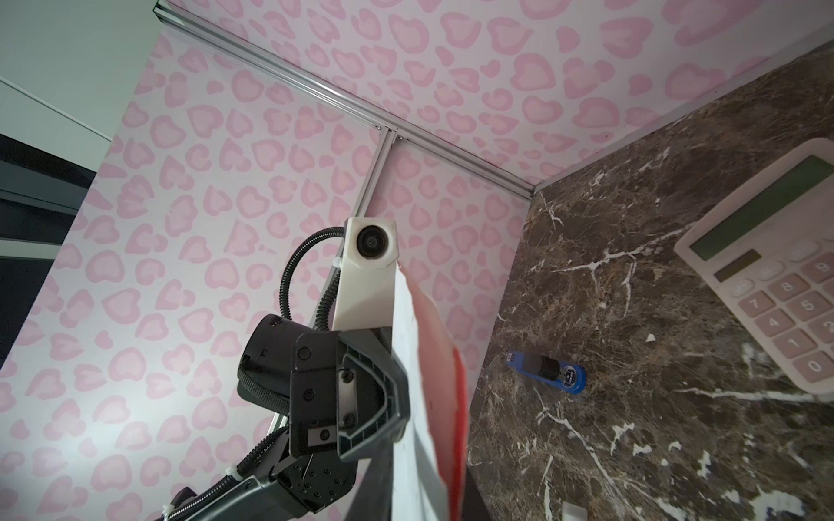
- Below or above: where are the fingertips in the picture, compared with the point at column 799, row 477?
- In the picture, the fingertips are above the point at column 799, row 477.
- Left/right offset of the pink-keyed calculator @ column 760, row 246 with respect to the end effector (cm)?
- Close to 29.5 cm to the right.
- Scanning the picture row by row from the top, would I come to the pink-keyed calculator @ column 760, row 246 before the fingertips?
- Yes.
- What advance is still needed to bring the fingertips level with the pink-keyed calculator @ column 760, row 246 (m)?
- Estimated 0.160 m.
